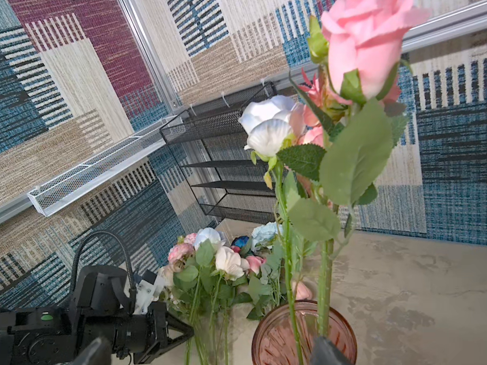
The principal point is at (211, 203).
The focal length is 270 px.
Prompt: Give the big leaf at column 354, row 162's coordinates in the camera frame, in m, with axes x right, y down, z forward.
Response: (0.107, -0.027, 0.204)

